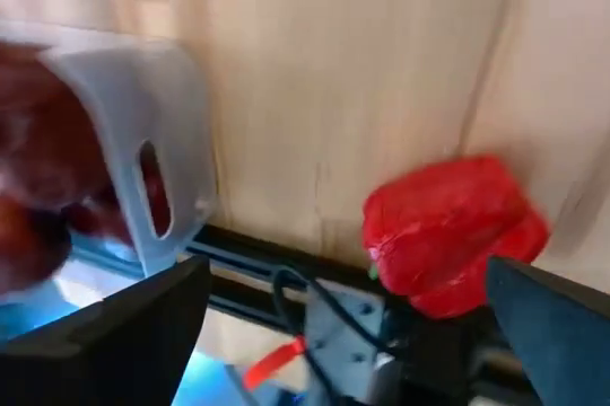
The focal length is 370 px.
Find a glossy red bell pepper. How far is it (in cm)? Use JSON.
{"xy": [450, 231], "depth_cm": 15.7}
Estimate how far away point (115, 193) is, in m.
0.190
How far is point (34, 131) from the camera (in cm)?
16.2
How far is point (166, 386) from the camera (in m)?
0.082
